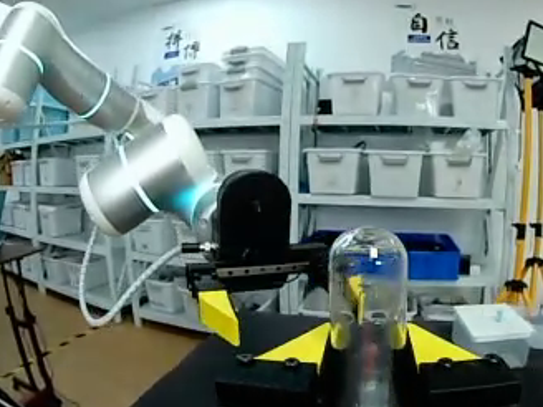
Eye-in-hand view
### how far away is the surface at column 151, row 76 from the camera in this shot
The z-distance from the camera to the surface at column 151, row 76 is 2.81 metres.

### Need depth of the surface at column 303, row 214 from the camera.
From where the picture was taken, the surface at column 303, row 214 is about 2.07 metres away.

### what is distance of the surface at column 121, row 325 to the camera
The surface at column 121, row 325 appears at a camera distance of 2.32 metres.

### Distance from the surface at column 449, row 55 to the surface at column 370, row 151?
The estimated distance from the surface at column 449, row 55 to the surface at column 370, row 151 is 1.09 metres.

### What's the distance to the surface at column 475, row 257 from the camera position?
The surface at column 475, row 257 appears at a camera distance of 1.94 metres.

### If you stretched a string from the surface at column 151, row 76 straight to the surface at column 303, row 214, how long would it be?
The vector from the surface at column 151, row 76 to the surface at column 303, row 214 has a length of 1.88 metres.

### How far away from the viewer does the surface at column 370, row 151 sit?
The camera is separated from the surface at column 370, row 151 by 1.63 metres.

